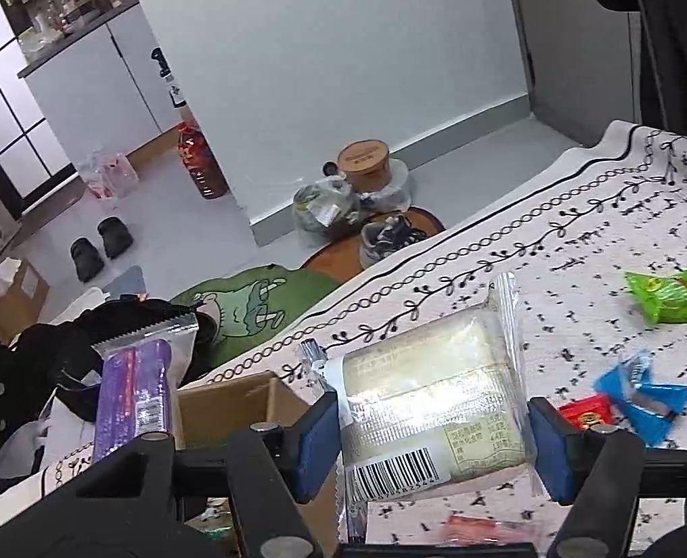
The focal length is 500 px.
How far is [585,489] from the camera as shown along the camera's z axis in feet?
0.217

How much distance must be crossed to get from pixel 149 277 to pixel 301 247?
1.841 ft

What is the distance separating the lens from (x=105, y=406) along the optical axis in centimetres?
21.1

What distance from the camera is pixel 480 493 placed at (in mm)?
281

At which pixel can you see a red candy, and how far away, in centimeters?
[588,412], 27.2 centimeters

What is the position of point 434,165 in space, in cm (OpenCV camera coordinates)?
(25.4, -32.7, 141.0)

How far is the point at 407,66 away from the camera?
1.267 m

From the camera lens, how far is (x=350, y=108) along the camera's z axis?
1.303 m

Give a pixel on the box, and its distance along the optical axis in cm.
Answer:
[233,398], 30.2 cm

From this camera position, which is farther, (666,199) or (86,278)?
(86,278)

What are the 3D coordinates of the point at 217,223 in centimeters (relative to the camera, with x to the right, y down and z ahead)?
(-40.9, -17.6, 159.4)

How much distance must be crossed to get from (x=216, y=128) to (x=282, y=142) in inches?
7.23

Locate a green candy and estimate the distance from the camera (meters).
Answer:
(669, 297), 0.280 meters

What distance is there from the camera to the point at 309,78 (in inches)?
48.31

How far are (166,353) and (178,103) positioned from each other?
1.438 metres

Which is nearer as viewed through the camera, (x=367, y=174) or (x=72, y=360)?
(x=72, y=360)

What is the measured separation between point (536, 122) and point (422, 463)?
4.878 ft

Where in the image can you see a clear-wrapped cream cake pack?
[436, 398]

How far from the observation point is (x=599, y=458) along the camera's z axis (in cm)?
7.5

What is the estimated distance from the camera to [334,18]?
1.149m

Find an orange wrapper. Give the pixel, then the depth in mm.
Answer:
(482, 530), 251 mm
